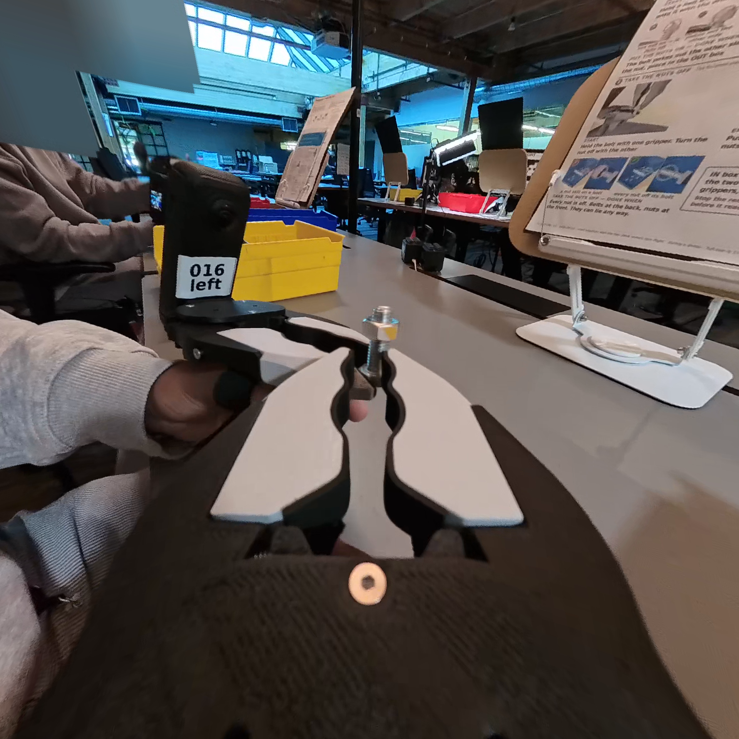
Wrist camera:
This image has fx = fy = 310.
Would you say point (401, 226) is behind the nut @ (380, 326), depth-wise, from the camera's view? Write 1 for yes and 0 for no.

1

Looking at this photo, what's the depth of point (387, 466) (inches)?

3.0 in

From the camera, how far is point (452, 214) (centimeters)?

206.9 cm

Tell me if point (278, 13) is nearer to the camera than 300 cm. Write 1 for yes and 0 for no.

0

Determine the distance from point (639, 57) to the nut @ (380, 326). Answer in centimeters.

50.0 cm

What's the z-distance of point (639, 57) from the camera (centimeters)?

35.2 cm

